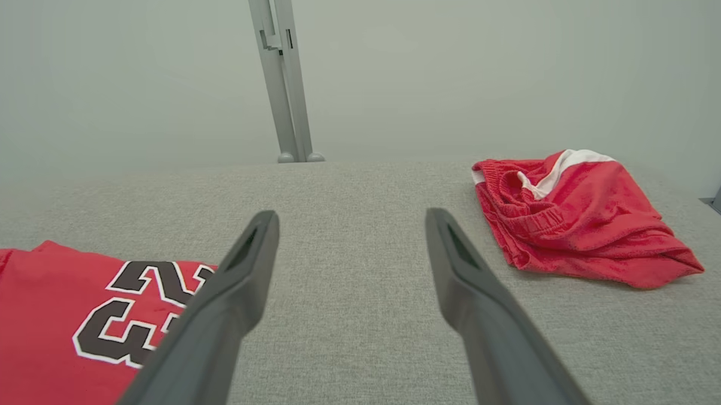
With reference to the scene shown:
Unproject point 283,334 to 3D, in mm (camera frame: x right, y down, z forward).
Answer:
(-58, 100, 280)

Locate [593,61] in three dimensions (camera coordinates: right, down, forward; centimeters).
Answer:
(43.6, -26.5, 70.7)

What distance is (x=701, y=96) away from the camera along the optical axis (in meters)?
0.737

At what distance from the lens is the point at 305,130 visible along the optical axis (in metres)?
0.804

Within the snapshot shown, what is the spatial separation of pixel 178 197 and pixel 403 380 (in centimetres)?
35.0

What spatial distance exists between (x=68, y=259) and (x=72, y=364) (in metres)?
0.109

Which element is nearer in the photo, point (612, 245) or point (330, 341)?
point (330, 341)

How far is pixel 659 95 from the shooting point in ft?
2.419

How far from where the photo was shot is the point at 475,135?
79.6 cm

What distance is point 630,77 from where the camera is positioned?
0.720 m

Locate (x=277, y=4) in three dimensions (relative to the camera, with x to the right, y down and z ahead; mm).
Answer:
(-154, -368, 663)

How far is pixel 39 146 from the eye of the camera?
0.852 m

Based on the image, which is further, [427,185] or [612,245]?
[427,185]

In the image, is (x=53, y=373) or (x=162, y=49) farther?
(x=162, y=49)

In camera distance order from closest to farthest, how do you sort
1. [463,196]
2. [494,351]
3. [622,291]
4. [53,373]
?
[494,351], [53,373], [622,291], [463,196]

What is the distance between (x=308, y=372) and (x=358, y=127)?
607mm

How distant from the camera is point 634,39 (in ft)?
2.240

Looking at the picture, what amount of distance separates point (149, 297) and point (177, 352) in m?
0.242

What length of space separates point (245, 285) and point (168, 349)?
0.83 inches

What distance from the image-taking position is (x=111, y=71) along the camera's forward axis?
2.451 feet

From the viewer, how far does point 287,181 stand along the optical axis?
1.546 ft

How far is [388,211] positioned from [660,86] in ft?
2.232

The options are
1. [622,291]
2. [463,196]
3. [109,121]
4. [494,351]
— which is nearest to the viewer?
[494,351]
